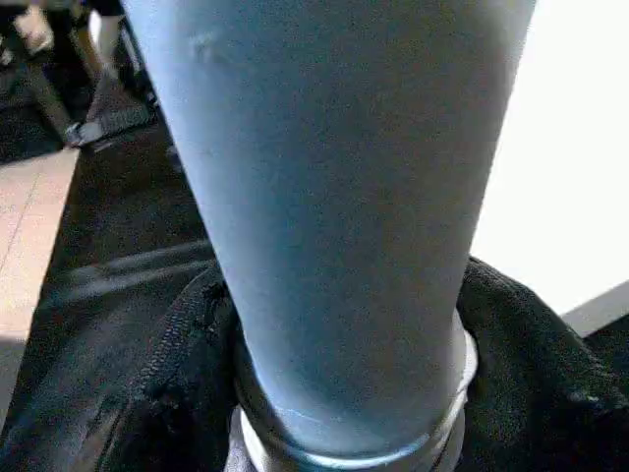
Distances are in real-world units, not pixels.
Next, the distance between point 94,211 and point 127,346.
The actual distance between point 94,211 and point 127,346 is close to 93 millimetres.
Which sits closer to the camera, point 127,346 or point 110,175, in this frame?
Between point 110,175 and point 127,346, the nearer to the camera turns out to be point 127,346.
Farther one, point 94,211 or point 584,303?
Depth comparison of point 94,211 and point 584,303: the farther is point 94,211.
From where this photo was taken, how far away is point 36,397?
The camera sees point 36,397 at a depth of 142 millimetres.
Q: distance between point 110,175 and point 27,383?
Taking depth into account, point 110,175 and point 27,383 are 138 millimetres apart.
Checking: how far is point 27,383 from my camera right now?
The depth of point 27,383 is 144 millimetres.
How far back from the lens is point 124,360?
The distance from the camera to point 124,360 is 159 millimetres.
